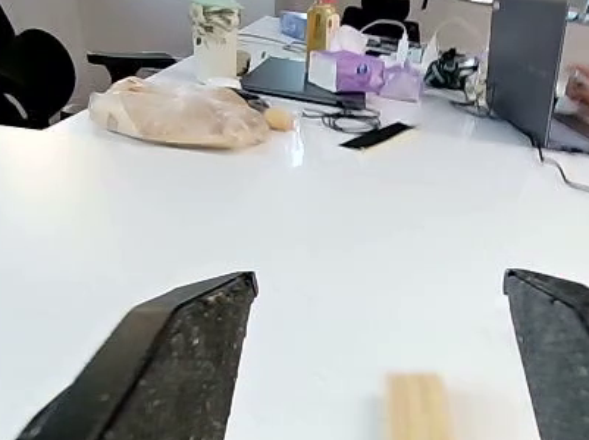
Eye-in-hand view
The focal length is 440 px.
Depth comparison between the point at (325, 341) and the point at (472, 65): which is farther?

the point at (472, 65)

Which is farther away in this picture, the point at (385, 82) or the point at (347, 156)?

the point at (385, 82)

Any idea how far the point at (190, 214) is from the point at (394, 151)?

34.2 cm

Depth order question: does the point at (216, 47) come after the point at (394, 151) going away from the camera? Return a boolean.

true

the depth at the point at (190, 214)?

43.2 cm

